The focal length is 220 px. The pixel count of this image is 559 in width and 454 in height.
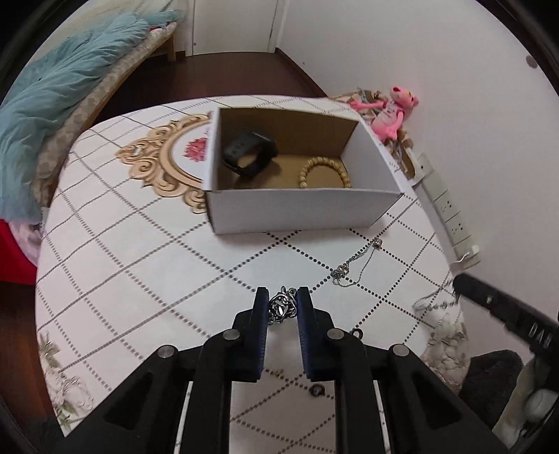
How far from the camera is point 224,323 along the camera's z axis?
0.555 ft

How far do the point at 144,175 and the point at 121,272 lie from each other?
0.407ft

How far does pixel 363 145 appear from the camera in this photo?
0.230 metres

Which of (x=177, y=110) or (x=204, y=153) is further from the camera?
(x=177, y=110)

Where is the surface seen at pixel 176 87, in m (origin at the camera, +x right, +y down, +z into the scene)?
(-0.713, -1.026, 1.072)

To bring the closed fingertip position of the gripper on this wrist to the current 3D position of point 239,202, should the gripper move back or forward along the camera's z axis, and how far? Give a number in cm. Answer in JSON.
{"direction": "forward", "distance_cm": 2.7}

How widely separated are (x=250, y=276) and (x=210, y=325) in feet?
0.190

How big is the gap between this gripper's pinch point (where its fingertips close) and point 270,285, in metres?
0.063

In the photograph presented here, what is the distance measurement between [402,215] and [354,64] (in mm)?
1050

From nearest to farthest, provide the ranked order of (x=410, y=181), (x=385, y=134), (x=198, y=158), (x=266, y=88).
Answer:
(x=198, y=158) < (x=385, y=134) < (x=410, y=181) < (x=266, y=88)

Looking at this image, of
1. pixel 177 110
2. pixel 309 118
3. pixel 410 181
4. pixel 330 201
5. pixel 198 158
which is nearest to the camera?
pixel 330 201

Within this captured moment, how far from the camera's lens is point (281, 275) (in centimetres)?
19.8

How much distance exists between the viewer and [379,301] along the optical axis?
0.204 metres

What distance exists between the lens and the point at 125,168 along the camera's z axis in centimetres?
21.9

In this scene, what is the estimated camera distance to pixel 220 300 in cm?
17.7

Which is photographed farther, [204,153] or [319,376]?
[204,153]

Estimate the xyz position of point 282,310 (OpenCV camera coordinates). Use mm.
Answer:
(1, 47, 133)

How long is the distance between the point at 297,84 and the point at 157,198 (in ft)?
5.178

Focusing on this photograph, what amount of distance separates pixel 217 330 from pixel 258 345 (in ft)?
0.348

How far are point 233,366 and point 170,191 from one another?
0.209 metres

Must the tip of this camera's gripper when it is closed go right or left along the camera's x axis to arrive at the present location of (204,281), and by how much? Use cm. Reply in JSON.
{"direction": "left", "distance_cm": 6.8}

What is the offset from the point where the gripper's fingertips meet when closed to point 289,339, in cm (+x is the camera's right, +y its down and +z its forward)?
(0.8, 5.4, 4.2)

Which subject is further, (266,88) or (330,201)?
(266,88)

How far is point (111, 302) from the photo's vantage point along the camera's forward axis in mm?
152

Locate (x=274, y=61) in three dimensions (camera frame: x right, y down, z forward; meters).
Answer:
(-0.055, -1.657, 1.515)

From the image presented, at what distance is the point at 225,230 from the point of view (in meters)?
0.198

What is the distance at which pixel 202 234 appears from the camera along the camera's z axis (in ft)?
0.662
